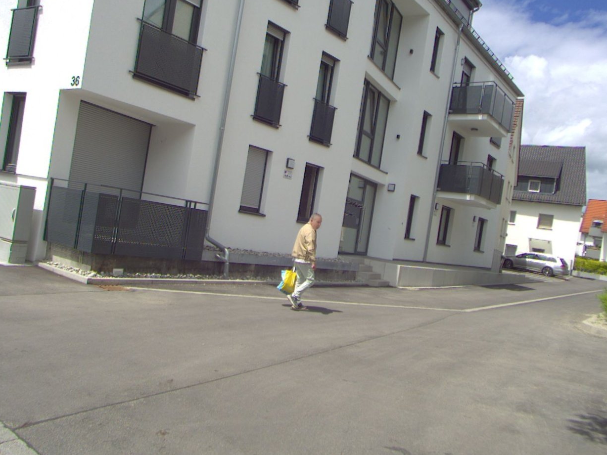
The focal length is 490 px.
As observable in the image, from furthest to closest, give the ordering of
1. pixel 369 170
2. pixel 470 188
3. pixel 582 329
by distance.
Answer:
pixel 470 188 → pixel 369 170 → pixel 582 329

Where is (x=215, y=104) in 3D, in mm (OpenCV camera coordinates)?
(-1973, -2650, 10782)

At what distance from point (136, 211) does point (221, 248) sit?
7.64 feet

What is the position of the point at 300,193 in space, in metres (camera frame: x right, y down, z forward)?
(-0.11, -0.88, 13.13)

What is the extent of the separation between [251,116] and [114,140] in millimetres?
3164

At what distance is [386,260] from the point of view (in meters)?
16.2

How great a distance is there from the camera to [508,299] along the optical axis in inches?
651

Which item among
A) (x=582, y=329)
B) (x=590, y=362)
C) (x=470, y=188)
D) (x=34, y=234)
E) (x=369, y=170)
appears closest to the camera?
(x=590, y=362)

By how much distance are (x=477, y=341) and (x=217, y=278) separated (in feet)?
17.0

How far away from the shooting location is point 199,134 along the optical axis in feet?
34.6

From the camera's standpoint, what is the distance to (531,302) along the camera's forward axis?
17.0 m

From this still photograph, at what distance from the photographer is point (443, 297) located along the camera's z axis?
14.2 metres

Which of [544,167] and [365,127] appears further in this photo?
[544,167]

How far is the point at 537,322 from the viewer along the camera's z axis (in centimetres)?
1180

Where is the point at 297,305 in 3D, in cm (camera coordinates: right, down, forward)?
(-12, 134, 870)

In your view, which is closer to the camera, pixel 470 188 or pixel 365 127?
pixel 365 127

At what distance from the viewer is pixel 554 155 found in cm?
4665

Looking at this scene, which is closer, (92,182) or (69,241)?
(69,241)

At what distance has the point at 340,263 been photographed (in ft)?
44.7

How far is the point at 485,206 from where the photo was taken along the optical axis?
20066 millimetres

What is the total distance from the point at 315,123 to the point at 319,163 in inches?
42.6

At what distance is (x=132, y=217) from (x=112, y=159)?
88.1 inches

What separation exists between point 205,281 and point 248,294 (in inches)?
37.6
